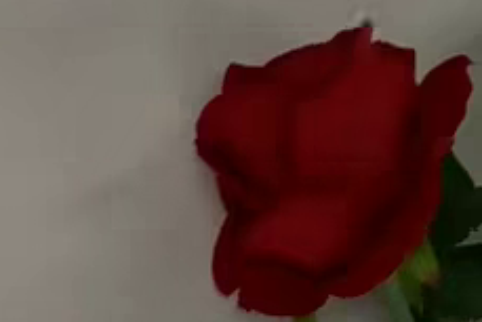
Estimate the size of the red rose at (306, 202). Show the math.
Actual size ≈ 8.5 cm
Edges: (274, 314), (357, 29)
Size in pixels = √((357 - 274)² + (314 - 29)²) = 297 px
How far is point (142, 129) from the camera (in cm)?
25.8
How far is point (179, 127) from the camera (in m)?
0.263
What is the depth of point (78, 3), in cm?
25.2
